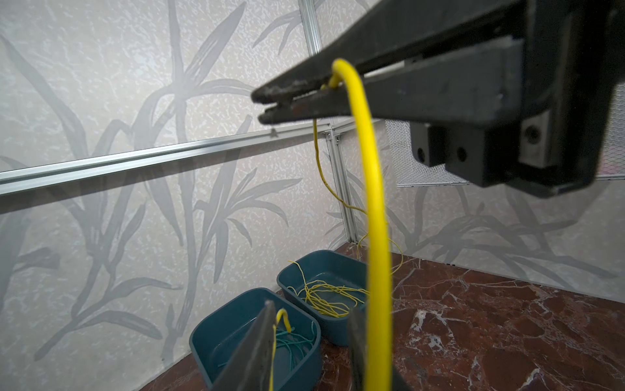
measured distance the point at (175, 185) to the point at (352, 172) (mm) ... 523
distance from camera to the point at (533, 177) (mm) ... 77
lens-to-point at (352, 172) distance (mm) ... 757
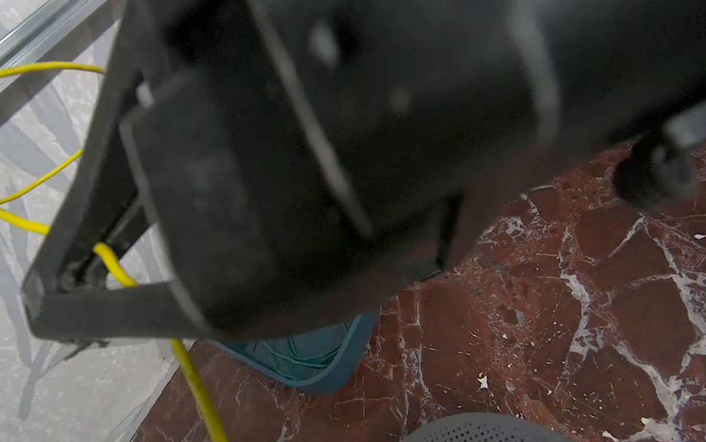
measured distance the point at (695, 134) to the point at (666, 384) (mm) ... 375
distance from camera to the point at (87, 408) (mm) ... 456
lens-to-point at (666, 384) distance (mm) ... 341
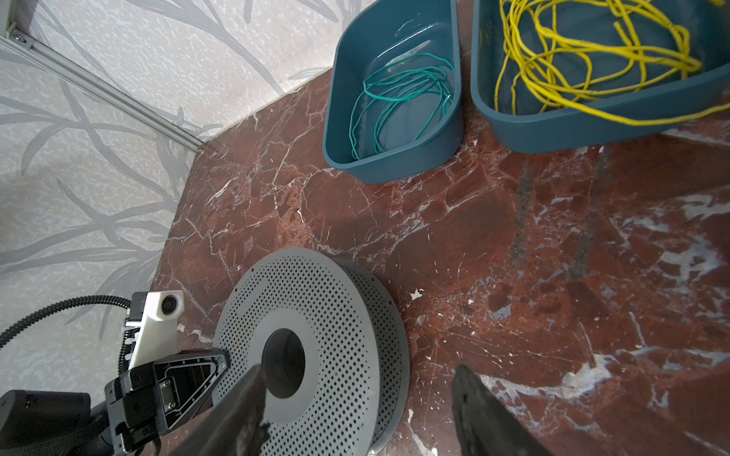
measured distance the point at (308, 334) to the point at (343, 223) (mm) ... 156
distance from camera to the point at (343, 223) (mm) ... 350
lens-to-point at (541, 108) distance (mm) ... 241
